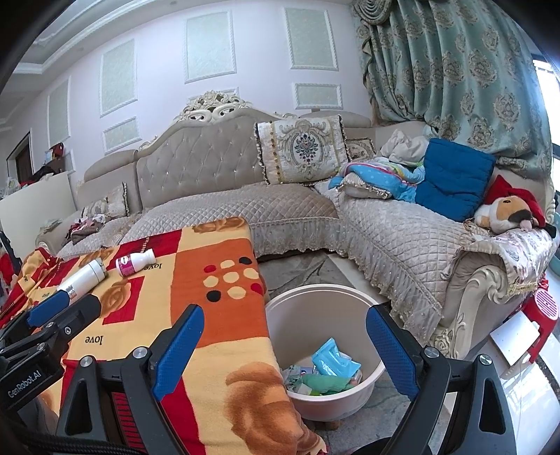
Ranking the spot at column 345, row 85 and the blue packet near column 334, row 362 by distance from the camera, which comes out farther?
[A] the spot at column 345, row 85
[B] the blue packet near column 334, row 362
[A] the spot at column 345, row 85
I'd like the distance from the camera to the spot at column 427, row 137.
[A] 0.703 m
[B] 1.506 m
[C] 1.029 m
[C] 1.029 m
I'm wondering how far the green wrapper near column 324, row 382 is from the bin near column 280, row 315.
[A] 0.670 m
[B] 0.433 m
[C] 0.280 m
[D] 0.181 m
[D] 0.181 m
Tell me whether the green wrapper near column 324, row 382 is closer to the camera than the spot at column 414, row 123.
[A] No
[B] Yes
[B] Yes
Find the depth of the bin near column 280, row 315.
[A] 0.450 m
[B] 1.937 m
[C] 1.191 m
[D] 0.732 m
[A] 0.450 m
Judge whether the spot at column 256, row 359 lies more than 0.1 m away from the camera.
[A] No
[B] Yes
[B] Yes
